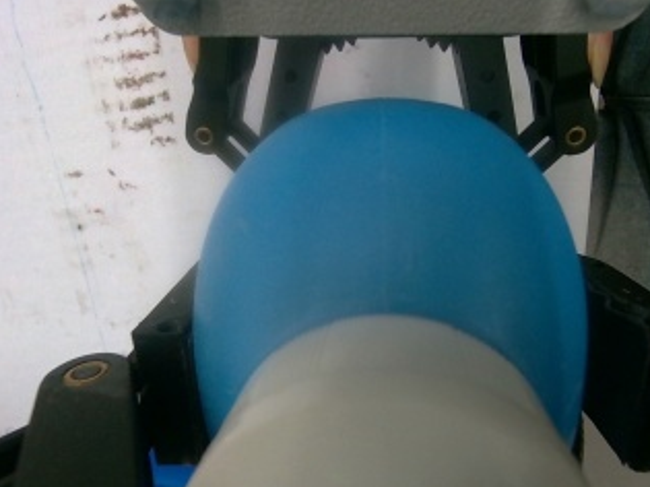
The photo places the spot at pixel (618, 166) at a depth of 34 cm.
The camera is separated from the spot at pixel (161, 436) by 8 cm.
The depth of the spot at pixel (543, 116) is 11 cm.
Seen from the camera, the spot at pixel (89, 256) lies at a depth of 28 cm.
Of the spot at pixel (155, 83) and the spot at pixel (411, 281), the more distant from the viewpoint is the spot at pixel (155, 83).
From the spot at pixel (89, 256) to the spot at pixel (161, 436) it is 24 cm.
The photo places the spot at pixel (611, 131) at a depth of 35 cm.
